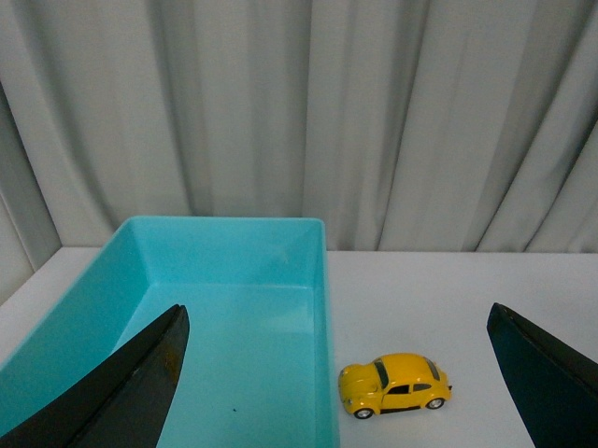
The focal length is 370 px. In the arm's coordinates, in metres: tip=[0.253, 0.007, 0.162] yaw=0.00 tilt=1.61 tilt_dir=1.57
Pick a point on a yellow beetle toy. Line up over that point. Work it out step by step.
Yellow beetle toy: pixel (394, 385)
Going straight down, the gripper lands: below the image
Error right in the image ≈ 0.082 m
Error up in the image ≈ 0.149 m
Image right, in the arm's axes = (cos(yaw), sin(yaw)) = (cos(0.00), sin(0.00)) = (1.000, 0.000)
Image up, in the arm's axes = (-sin(yaw), cos(yaw)) = (0.000, 1.000)
Move = error right · image right + error up · image up = 0.082 · (1.000, 0.000) + 0.149 · (0.000, 1.000) = (0.082, 0.149) m
Target = tip + move = (0.253, 0.007) + (0.082, 0.149) = (0.335, 0.156) m
Length of the move = √(0.082² + 0.149²) = 0.170 m
Lined up already (within 0.02 m)? 0.170 ≥ 0.02, so no
